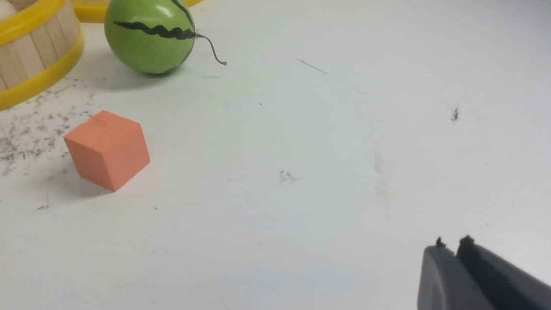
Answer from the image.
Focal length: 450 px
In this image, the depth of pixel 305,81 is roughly 15.9 inches.
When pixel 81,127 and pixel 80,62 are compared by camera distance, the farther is pixel 80,62.
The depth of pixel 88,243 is 10.7 inches.
